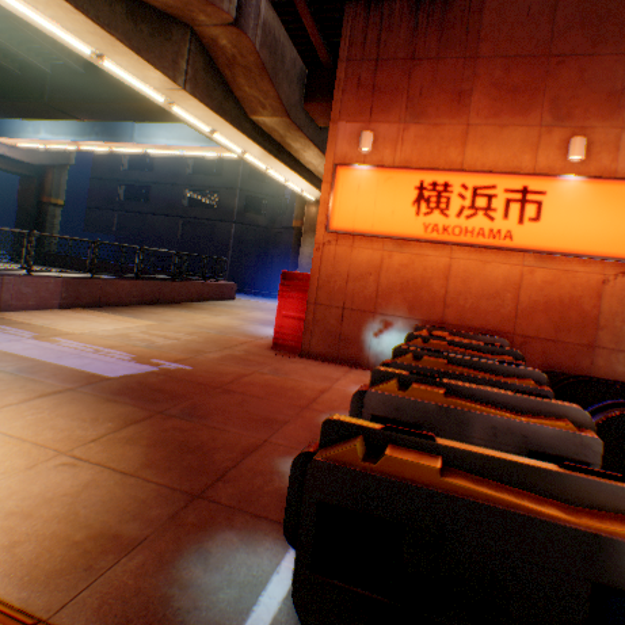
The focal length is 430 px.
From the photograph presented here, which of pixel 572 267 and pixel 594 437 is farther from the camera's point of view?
pixel 572 267

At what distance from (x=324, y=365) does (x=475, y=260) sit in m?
4.10

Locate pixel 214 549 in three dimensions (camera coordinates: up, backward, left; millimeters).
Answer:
(-1698, -3339, 706)

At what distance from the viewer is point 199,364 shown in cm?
868

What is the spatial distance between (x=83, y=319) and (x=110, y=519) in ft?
31.7

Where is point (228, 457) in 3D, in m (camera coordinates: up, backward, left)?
(-1.52, -4.83, 0.90)

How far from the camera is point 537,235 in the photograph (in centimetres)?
895

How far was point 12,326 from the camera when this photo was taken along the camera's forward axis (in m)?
9.87

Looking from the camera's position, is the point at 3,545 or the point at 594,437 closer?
the point at 3,545

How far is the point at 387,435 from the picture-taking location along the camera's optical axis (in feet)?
8.55

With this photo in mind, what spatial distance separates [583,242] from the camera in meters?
8.70

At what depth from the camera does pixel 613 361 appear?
8872 millimetres

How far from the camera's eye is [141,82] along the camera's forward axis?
10138 millimetres

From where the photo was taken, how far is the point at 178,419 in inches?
224

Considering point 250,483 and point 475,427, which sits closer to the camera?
point 475,427

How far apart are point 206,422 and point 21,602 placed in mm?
3094

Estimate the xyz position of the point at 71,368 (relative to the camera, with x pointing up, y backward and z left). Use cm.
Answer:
(-88, -728, 397)

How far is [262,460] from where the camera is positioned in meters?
4.87

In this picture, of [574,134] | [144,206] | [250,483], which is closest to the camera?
[250,483]

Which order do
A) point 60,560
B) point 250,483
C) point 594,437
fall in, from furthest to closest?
point 250,483
point 594,437
point 60,560

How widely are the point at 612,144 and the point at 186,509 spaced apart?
10031 millimetres

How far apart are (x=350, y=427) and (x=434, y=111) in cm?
909

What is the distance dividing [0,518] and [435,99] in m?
10.3
